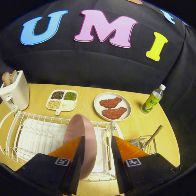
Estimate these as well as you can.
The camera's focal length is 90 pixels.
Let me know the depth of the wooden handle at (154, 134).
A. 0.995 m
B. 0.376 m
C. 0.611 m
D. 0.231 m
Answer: D.
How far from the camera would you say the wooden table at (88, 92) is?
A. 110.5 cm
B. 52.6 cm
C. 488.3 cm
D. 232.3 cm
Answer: B.
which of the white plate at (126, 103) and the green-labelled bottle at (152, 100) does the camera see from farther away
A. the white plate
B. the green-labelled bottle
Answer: A.
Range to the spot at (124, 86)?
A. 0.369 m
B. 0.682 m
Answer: B.
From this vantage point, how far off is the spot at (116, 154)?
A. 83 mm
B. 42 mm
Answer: A.
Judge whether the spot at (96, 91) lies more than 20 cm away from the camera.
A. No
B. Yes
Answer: B.
